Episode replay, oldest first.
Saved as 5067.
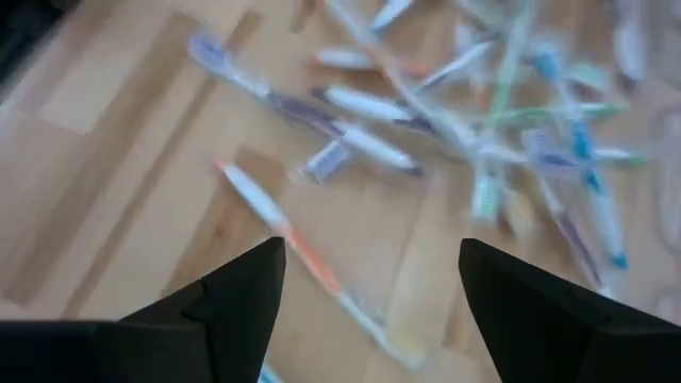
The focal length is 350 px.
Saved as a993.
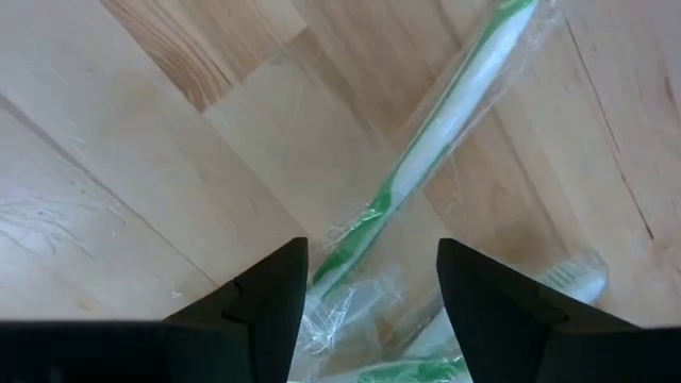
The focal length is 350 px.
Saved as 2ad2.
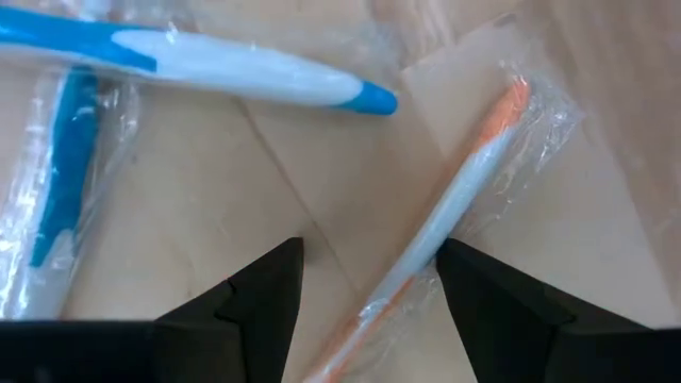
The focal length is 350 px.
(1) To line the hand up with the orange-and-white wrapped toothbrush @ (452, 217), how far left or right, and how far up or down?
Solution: Right: 2.0 centimeters, up: 1.7 centimeters.
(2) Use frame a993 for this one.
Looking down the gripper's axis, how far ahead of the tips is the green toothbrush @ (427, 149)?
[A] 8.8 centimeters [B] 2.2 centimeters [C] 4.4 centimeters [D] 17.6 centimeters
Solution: B
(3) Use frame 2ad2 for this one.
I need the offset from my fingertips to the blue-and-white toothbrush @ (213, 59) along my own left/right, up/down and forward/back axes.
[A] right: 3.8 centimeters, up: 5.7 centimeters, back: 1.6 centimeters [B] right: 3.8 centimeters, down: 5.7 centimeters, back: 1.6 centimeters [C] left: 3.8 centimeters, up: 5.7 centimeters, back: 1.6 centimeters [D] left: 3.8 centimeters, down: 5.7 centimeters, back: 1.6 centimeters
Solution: C
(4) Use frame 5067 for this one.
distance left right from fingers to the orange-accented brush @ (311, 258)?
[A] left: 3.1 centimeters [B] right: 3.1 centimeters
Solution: A
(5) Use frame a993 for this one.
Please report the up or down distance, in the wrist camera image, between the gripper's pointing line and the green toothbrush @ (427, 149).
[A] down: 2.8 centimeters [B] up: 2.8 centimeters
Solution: B
